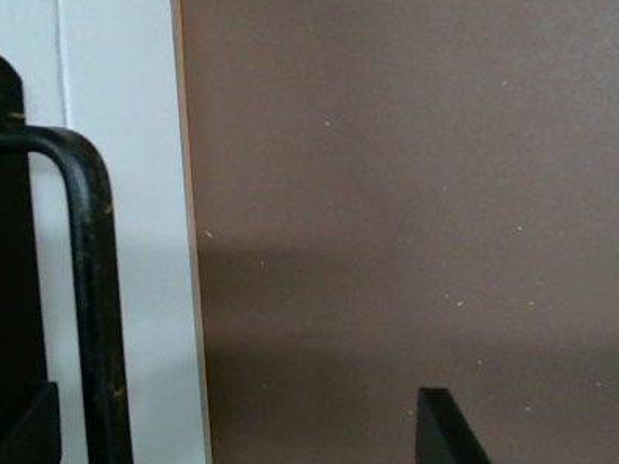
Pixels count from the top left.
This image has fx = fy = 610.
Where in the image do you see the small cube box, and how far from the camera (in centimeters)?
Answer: This photo doesn't show any small cube box.
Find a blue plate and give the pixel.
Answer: The camera can't see the blue plate from here.
